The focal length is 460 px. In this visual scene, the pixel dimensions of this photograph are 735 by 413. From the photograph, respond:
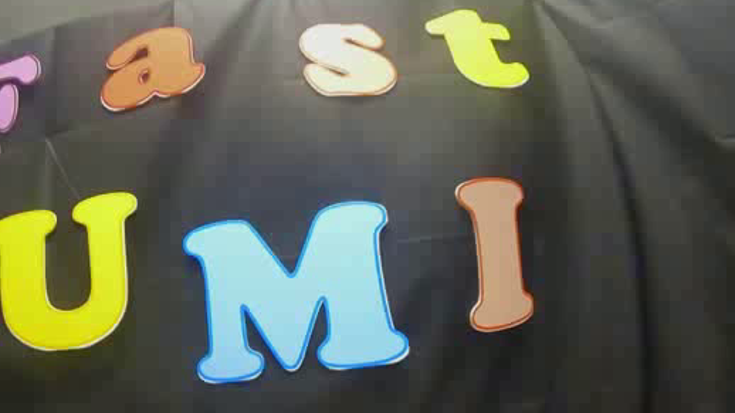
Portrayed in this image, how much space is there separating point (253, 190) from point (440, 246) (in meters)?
0.323

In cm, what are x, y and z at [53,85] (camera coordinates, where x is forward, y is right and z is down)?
(71.8, -55.5, -31.0)

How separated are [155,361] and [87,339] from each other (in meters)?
0.122

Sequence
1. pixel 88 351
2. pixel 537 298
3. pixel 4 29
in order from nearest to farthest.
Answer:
pixel 88 351 → pixel 537 298 → pixel 4 29

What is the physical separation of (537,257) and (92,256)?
76.8 centimetres

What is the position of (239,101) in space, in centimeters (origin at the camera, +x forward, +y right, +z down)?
(77.0, -20.6, -21.6)

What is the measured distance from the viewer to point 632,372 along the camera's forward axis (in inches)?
30.83

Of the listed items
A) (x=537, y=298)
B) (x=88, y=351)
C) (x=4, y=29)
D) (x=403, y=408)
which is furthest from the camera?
(x=4, y=29)

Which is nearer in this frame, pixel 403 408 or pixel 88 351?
pixel 88 351

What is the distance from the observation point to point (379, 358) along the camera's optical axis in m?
0.704

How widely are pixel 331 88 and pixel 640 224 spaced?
0.667 meters

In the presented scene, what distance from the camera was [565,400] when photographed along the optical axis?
76.7 cm

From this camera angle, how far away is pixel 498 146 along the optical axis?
0.858 m

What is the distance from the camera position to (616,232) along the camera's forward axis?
841mm

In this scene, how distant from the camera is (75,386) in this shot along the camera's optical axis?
1.912 ft

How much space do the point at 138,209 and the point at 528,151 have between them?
0.711 metres

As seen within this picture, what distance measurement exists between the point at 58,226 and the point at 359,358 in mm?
561

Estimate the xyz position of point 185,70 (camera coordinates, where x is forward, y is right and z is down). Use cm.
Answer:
(77.5, -30.4, -30.2)

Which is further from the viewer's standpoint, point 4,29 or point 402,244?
point 4,29

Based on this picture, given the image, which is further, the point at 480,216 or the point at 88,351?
the point at 480,216

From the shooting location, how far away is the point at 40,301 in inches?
23.79

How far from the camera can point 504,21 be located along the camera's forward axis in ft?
3.117

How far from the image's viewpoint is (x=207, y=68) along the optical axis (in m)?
0.779
